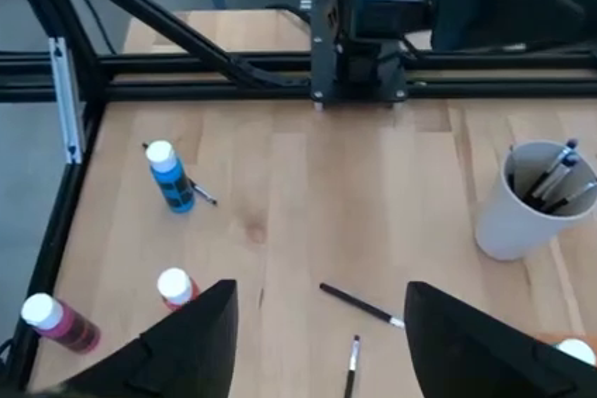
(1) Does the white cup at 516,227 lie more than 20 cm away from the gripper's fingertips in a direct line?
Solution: Yes
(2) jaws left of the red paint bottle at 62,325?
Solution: No
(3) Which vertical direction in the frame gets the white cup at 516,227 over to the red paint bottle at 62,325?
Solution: Down
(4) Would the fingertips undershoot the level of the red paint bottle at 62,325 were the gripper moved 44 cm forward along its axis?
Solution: No
